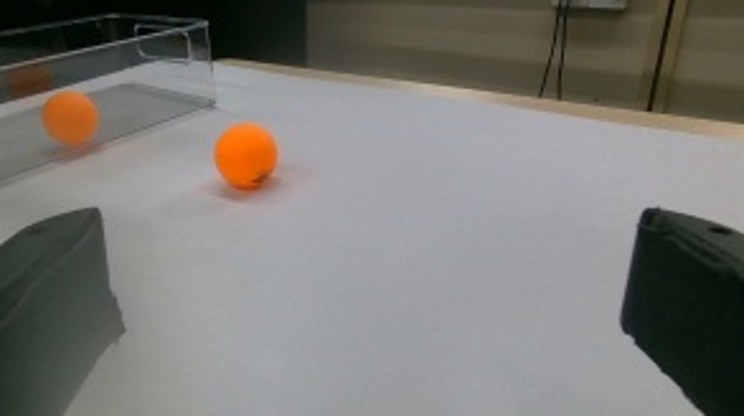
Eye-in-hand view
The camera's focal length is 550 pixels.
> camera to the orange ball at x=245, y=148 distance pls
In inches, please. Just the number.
13.1
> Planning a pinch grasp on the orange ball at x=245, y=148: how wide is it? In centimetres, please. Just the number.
3.9
